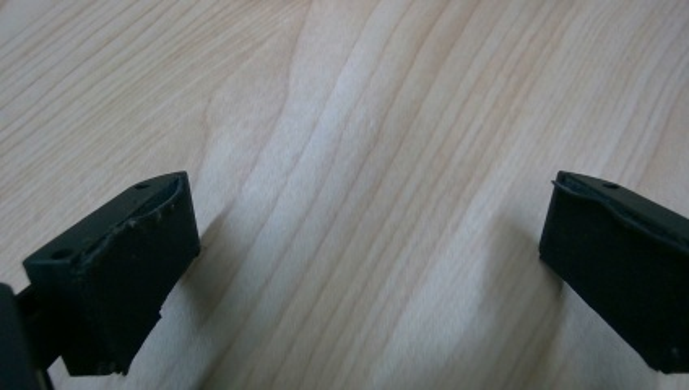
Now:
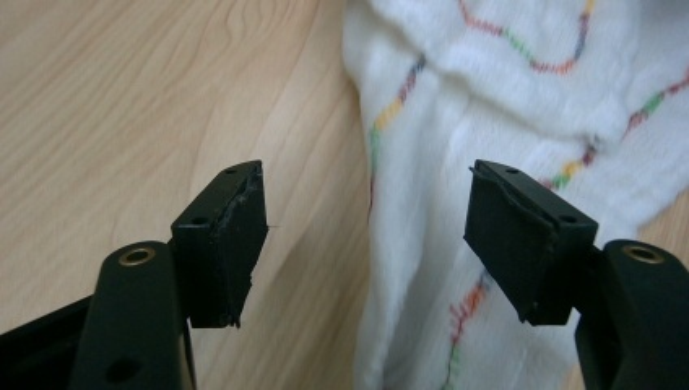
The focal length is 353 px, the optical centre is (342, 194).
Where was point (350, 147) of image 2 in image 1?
[463, 44]
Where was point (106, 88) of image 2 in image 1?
out of view
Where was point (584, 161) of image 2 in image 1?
out of view
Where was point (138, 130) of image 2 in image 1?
[233, 15]
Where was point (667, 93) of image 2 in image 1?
out of view
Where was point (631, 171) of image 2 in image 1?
out of view
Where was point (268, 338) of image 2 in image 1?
[382, 224]
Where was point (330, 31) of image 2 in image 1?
out of view
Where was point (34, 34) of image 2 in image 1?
out of view
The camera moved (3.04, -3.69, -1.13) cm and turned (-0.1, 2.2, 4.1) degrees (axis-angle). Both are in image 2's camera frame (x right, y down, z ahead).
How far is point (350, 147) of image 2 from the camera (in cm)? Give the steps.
Match in image 1: (463, 44)
Lens distortion: small
Without the rotation = (463, 44) rotated by (0.1, -2.2, -4.1) degrees = (437, 37)
Shift in y = 37 - 147 = -110 px
Pixels from centre = 37 - 194 = -157 px
Depth = (focal length * move down - pixels from centre * move ahead) / shift = (353 * (-3.69) - (-157) * (-1.13)) / (-110) = (-1302.57 - 177.41) / (-110) = -1479.98 / (-110) = 13.5 cm
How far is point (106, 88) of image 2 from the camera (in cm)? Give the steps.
Match in image 1: out of view, so can't triangulate
Depth by eye: about 14.3 cm
